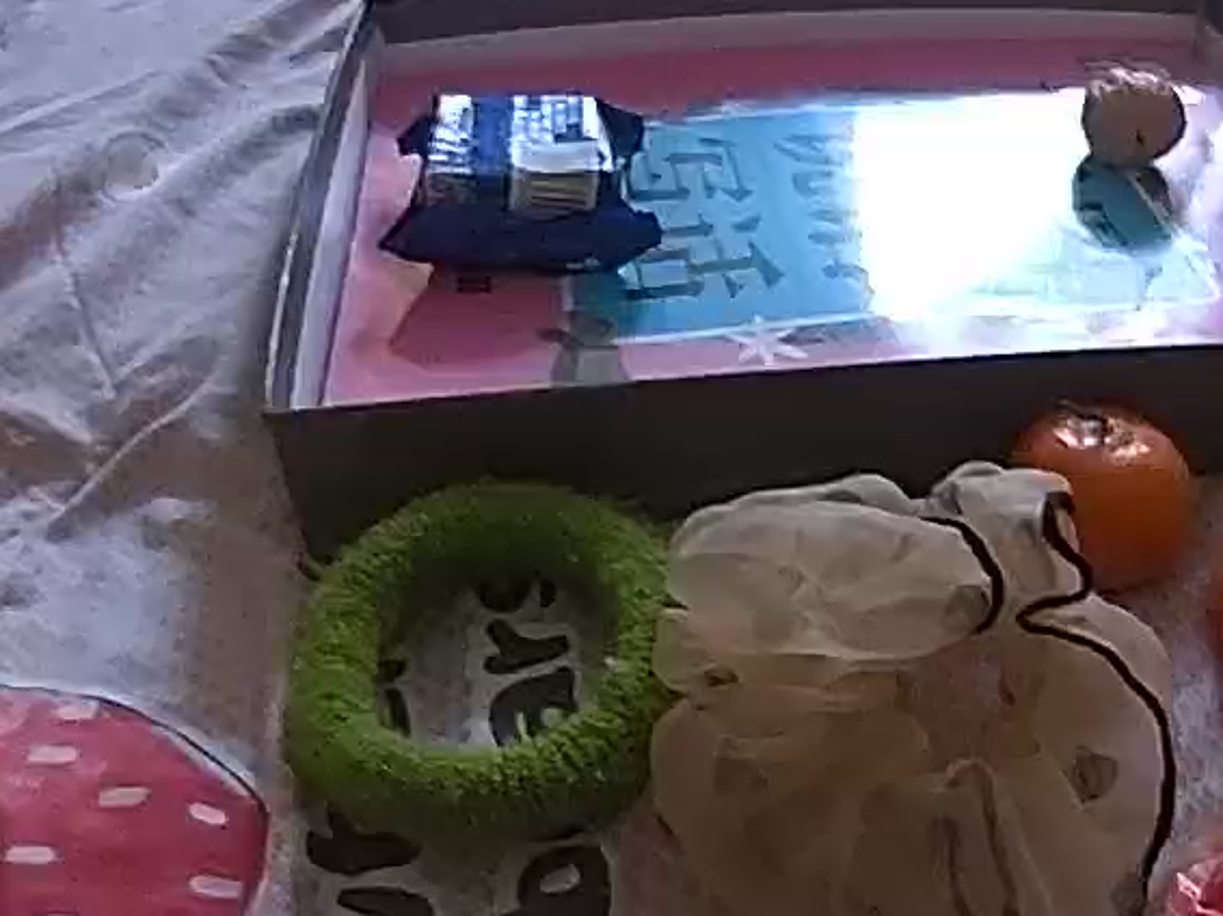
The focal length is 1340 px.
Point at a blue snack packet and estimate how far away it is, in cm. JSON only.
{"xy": [521, 173], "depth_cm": 32.1}
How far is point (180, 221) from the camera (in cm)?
36.0
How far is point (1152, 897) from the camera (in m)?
0.210
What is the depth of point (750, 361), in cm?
30.7
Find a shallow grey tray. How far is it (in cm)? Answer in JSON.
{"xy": [906, 407], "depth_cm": 26.3}
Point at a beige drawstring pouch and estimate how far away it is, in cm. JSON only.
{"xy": [906, 742], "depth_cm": 19.6}
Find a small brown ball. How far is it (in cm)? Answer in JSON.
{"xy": [1133, 115], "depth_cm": 35.3}
